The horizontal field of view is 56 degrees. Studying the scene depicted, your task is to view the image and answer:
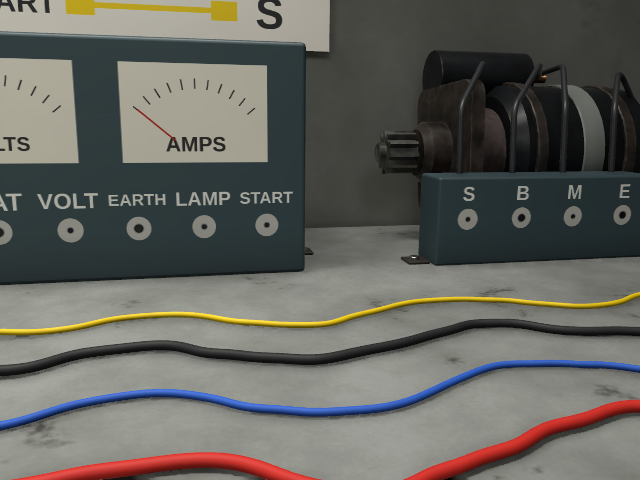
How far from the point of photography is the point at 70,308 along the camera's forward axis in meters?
0.440

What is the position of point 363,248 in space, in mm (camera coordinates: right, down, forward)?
(47, 9, 651)

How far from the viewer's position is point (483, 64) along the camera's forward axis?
2.044ft

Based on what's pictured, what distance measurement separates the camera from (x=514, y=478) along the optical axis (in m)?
0.239

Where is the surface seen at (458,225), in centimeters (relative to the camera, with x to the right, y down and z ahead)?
(13.1, -1.4, 57.1)

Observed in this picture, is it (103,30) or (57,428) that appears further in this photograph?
(103,30)

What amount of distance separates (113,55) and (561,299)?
402 millimetres

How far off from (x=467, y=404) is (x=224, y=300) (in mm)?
222

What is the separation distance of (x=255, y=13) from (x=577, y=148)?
389mm

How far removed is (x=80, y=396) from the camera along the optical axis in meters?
0.304

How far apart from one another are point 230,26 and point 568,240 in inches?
17.27

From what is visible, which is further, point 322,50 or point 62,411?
point 322,50

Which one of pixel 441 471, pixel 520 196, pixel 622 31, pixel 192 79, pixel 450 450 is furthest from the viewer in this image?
pixel 622 31

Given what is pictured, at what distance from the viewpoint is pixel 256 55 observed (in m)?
0.501

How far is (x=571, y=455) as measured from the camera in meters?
0.255

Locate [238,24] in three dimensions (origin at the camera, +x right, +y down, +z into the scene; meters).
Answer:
(-0.094, -0.249, 0.698)

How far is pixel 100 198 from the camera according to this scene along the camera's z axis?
0.497 meters

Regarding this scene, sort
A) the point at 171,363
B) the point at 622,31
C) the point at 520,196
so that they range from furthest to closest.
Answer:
1. the point at 622,31
2. the point at 520,196
3. the point at 171,363

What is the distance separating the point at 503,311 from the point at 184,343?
23.2 cm

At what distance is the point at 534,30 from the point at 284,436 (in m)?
0.690

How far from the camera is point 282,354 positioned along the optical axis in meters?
0.344

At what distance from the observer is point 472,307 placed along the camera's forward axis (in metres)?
0.453

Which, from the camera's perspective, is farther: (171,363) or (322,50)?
(322,50)
